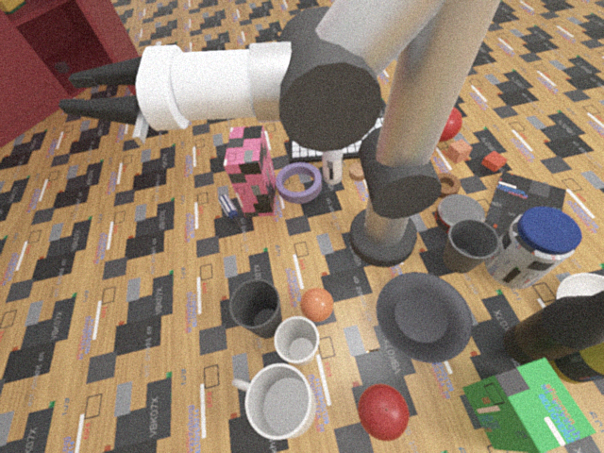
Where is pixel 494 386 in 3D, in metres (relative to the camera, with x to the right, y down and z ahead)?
(0.234, 0.195, 0.383)

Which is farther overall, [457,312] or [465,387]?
[457,312]

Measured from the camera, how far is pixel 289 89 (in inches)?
10.55

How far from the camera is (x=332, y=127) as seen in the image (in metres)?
0.306

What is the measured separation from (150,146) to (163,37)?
2.049ft

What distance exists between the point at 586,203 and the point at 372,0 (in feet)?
2.148

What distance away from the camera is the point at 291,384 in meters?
0.495

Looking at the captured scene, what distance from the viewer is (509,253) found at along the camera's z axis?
0.497m

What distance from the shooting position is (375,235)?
1.831 feet

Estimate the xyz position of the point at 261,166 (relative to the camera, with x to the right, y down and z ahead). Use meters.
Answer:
(-0.073, -0.109, 0.573)

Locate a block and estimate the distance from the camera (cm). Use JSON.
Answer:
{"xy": [494, 161], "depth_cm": 68.7}

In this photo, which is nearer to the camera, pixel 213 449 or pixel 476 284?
pixel 213 449

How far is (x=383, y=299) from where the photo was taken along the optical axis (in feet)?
1.786

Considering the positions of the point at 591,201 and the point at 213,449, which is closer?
the point at 213,449

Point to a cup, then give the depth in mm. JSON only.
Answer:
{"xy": [257, 308], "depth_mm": 551}

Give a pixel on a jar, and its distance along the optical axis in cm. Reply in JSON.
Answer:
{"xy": [533, 246], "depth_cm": 45.4}

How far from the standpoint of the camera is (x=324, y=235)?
0.645 m

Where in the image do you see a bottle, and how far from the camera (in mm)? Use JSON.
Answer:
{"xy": [332, 166], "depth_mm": 670}

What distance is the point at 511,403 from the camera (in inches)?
14.11

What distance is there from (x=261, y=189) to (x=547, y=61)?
36.10 inches

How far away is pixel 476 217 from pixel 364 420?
16.07 inches
